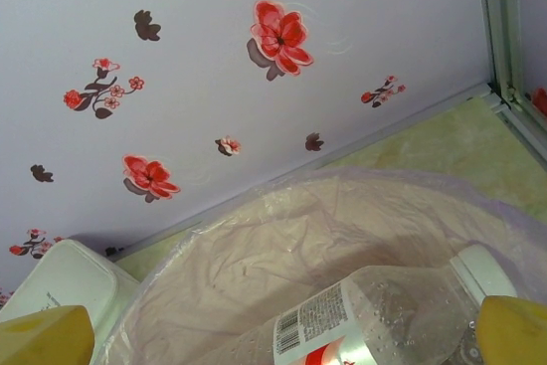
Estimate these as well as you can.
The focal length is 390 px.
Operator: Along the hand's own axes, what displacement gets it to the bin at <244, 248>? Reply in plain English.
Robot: In the end effector's own frame, reaching the bin at <244, 248> takes a move of 2.4 cm left, 9.0 cm down and 15.2 cm forward.
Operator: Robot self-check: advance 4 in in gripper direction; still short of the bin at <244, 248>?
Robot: yep
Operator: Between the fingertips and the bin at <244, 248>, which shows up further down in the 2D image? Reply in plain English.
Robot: The fingertips are further down in the 2D image.
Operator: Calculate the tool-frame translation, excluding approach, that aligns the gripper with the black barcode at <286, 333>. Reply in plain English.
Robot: In the end effector's frame, pointing the fingers straight at the black barcode at <286, 333> calls for a shift of 0.4 cm right and 9.8 cm down.
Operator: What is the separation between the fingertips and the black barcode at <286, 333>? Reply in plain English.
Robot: Right now, the black barcode at <286, 333> is 12.9 cm from the gripper tips.
